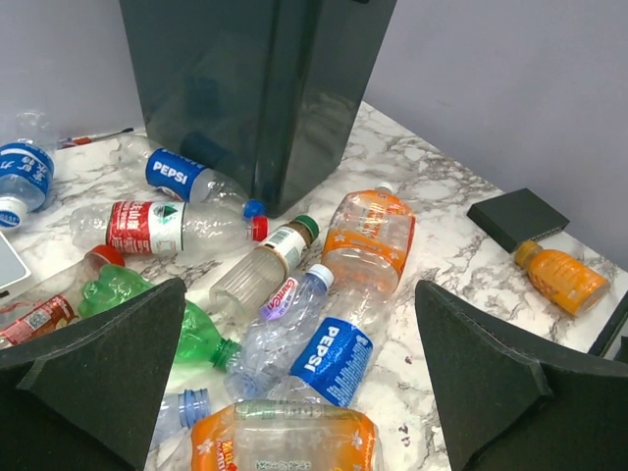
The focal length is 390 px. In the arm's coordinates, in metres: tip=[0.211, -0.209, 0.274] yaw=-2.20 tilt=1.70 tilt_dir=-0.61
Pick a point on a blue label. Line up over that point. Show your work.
Blue label: at (332, 363)
Going straight down, the gripper lands at: (260, 462)
Gap right in the picture ≈ 0.060 m
Gap up in the picture ≈ 0.094 m
Picture right, in the arm's axes = (cos(yaw), sin(yaw)) = (cos(-2.20), sin(-2.20)) = (-0.589, -0.808)
Picture up, in the arm's axes = (-sin(yaw), cos(yaw)) = (0.808, -0.589)
Move = gap right × picture right + gap up × picture up = 0.060 × (-0.589, -0.808) + 0.094 × (0.808, -0.589) = (0.041, -0.104) m
Target = tip + move = (0.211, -0.209) + (0.041, -0.104) = (0.252, -0.313) m
Length of the move = √(0.041² + (-0.104)²) = 0.112 m
Lined up before the move (within 0.02 m)? 0.112 ≥ 0.02, so no
